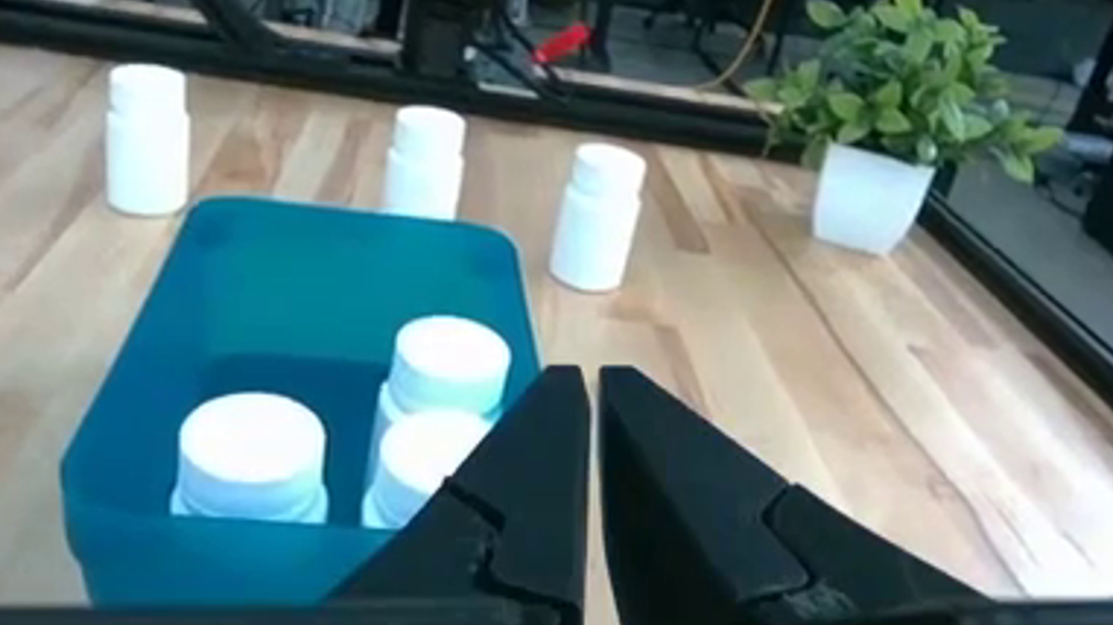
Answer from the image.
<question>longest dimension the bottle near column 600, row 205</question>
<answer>7.6 cm.</answer>
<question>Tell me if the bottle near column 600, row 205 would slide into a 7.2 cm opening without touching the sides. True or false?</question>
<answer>True.</answer>
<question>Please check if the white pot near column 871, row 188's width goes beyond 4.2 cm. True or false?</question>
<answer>True.</answer>
